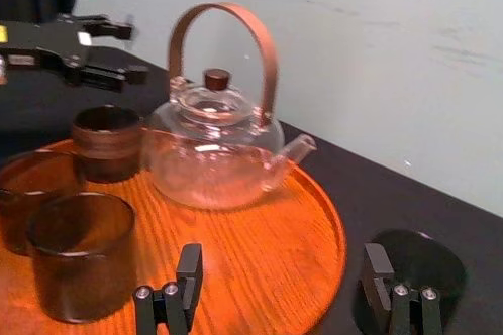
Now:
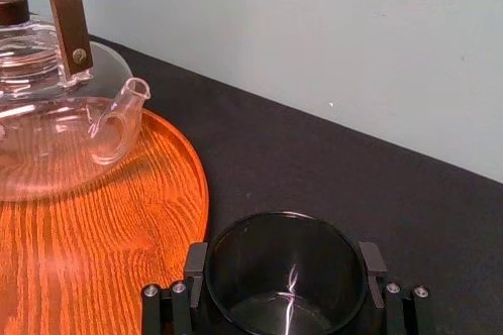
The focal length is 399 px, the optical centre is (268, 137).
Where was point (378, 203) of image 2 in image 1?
[453, 238]
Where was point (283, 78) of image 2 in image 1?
[370, 139]
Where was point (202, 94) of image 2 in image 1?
hidden
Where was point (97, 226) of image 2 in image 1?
[262, 232]
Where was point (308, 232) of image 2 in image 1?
[430, 243]
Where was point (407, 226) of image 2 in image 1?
[476, 256]
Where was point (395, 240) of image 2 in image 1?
[469, 264]
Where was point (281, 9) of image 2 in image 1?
[376, 88]
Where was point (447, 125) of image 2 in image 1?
out of view
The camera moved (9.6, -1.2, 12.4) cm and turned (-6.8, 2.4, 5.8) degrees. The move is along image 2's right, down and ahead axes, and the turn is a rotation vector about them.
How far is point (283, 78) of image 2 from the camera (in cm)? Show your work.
In image 1: (370, 139)
Lens distortion: small
Corrected for the turn = (370, 139) rotated by (6.8, -2.4, -5.8) degrees = (350, 82)
Shift in x = 350 - 283 = 67 px
Pixels from centre = 350 - 268 = 82 px
Depth = (focal length * move right - pixels from centre * move ahead) / shift = (399 * 9.6 - 82 * 12.4) / 67 = (3830.4 - 1016.8) / 67 = 2813.6 / 67 = 42.0 cm
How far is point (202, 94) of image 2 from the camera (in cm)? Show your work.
In image 1: hidden, so can't triangulate
Estimated depth: about 43.6 cm
